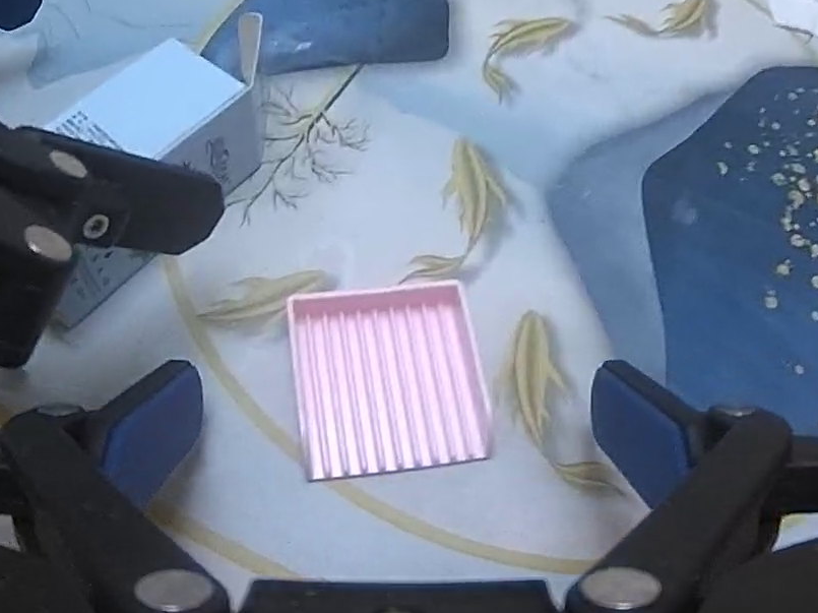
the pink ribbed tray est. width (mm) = 44
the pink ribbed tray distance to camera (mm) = 175
